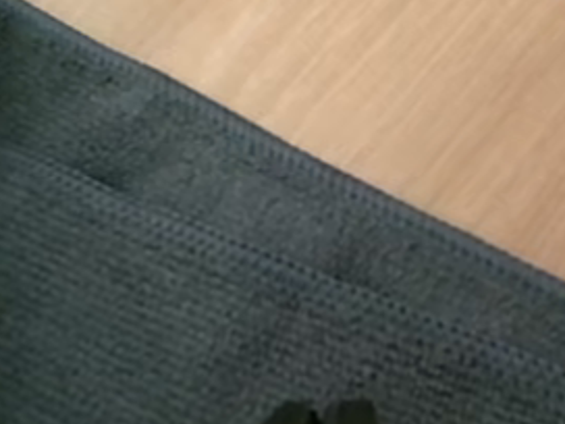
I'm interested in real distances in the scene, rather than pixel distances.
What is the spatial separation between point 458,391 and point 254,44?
8.6 centimetres

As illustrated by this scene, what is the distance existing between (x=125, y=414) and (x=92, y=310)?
0.77 inches

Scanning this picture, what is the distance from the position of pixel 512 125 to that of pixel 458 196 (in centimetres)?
1.8

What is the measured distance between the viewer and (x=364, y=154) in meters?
0.157

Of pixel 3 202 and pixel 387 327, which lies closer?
pixel 387 327

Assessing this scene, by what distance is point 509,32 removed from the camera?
0.159 meters

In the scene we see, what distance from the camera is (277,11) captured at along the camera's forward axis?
0.573ft

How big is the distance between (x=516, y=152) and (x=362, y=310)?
0.044 meters

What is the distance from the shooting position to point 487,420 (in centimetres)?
12.2

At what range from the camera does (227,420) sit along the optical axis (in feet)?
0.428

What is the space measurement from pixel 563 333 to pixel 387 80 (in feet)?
0.204

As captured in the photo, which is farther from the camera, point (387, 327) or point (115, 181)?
point (115, 181)

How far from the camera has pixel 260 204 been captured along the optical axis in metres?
0.150

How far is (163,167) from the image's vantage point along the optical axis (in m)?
0.157

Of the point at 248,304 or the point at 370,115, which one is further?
the point at 370,115

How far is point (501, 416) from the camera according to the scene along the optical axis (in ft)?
0.400

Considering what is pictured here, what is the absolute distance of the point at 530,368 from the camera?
0.407 ft

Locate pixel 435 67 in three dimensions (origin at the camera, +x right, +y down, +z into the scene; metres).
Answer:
(0.031, -0.029, 0.161)

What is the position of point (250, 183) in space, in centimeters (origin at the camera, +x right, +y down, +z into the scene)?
(-0.6, -0.5, 15.4)

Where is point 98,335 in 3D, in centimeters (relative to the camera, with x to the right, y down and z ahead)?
(-3.0, 2.1, 14.2)

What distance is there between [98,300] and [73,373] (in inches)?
0.50
